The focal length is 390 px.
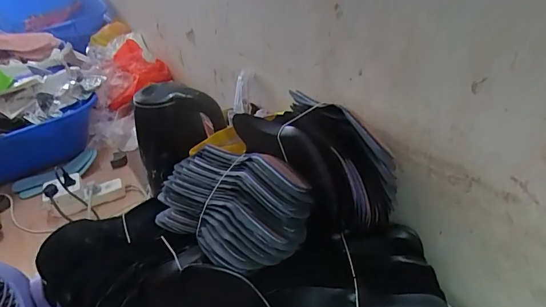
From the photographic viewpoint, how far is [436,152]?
533 mm

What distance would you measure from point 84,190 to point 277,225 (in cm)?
61.4

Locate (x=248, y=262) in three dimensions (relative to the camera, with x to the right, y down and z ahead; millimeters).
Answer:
(-34, 154, 545)

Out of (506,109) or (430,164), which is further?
(430,164)

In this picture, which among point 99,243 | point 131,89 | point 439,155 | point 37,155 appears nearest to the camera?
point 439,155

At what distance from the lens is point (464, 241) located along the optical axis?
54.8cm

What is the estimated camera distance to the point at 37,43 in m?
1.578

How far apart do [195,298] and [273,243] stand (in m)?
0.131

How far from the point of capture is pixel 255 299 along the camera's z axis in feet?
1.659

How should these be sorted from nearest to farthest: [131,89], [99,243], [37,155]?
1. [99,243]
2. [37,155]
3. [131,89]

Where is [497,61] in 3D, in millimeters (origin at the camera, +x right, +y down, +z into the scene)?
(245, -100, 424)

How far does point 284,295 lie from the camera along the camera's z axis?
20.56 inches

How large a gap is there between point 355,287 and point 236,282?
0.163m

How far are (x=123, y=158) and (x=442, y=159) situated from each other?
2.912 feet

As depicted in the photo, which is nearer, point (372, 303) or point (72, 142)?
point (372, 303)

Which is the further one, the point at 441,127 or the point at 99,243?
the point at 99,243

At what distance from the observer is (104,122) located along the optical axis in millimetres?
1325

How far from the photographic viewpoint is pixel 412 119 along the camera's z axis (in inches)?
22.57

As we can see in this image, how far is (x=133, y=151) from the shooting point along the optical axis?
115.4cm

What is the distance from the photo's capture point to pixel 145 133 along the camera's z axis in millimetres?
778

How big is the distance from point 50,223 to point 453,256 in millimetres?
853

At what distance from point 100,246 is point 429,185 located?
55.9cm

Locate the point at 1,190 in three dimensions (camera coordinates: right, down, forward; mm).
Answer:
(-693, 94, 989)
